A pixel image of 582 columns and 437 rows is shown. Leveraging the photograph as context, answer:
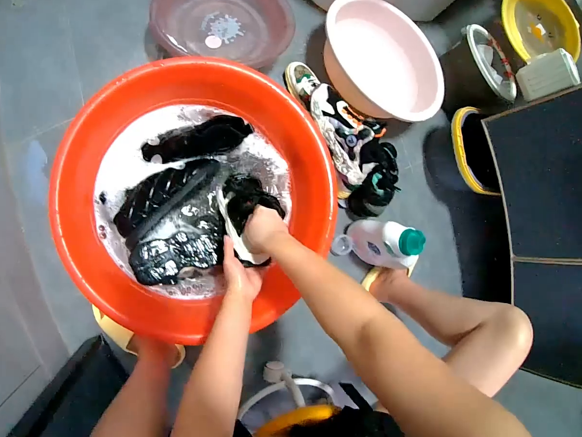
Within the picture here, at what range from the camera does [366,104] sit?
2.670ft

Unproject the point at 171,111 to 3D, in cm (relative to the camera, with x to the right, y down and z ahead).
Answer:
(-24.6, -22.8, 56.4)

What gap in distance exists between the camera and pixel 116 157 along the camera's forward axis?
0.52 metres

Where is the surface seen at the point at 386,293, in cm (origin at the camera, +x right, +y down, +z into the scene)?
(24.1, 18.0, 69.0)

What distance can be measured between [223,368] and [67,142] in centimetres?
46.5

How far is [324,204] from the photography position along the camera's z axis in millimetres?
564

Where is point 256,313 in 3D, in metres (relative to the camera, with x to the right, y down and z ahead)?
(-0.056, 0.167, 0.504)

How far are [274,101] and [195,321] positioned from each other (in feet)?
1.45

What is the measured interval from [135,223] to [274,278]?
0.30m

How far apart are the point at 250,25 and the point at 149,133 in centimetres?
39.9

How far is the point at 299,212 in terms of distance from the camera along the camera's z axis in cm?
61.5

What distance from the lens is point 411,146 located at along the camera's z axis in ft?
2.82

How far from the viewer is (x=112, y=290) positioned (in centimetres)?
48.4

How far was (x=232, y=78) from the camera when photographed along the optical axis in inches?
20.20

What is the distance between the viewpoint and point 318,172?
0.56 m

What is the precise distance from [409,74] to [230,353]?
90.1 cm

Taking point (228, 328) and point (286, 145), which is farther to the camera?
point (286, 145)

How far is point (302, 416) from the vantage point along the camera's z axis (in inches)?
21.15

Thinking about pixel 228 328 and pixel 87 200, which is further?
pixel 87 200

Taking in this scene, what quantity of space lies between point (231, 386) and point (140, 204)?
1.268 feet

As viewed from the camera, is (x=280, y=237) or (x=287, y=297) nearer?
(x=280, y=237)
